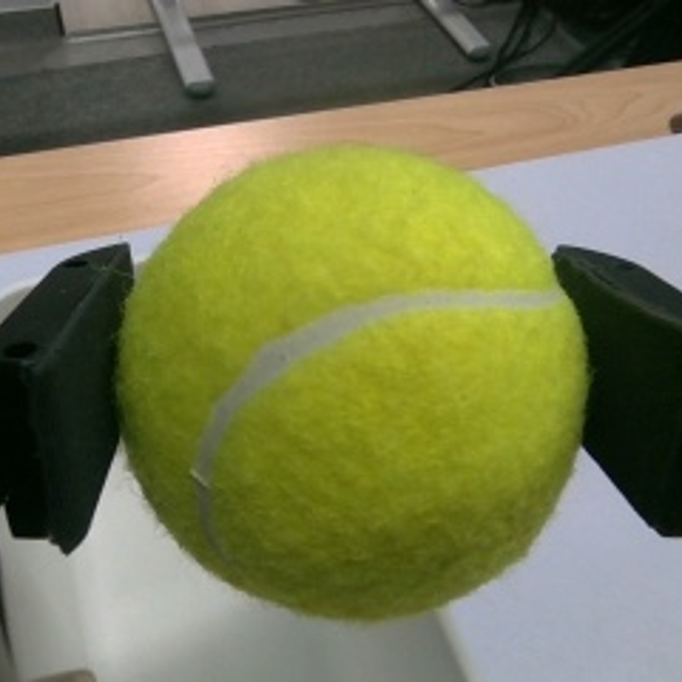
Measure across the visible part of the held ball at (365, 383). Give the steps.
Real span ≈ 6.7 cm
Endpoints: (120, 383), (586, 383)
Span in the image = 586 - 120 = 466 px
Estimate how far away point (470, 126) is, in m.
0.441
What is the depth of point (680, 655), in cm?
23.1
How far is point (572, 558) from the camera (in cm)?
24.8
